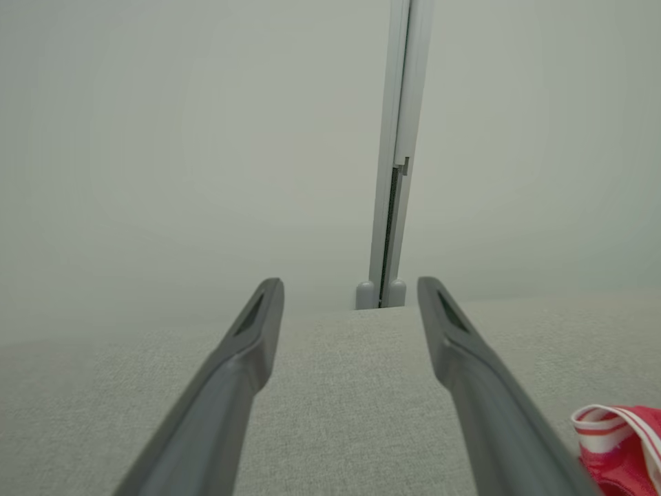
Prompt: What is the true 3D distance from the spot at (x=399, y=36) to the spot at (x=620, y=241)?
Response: Approximately 29.4 inches.

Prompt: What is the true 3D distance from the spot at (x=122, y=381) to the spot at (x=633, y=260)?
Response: Approximately 44.4 inches.

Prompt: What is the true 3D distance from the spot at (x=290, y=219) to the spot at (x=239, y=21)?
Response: Approximately 12.7 inches.

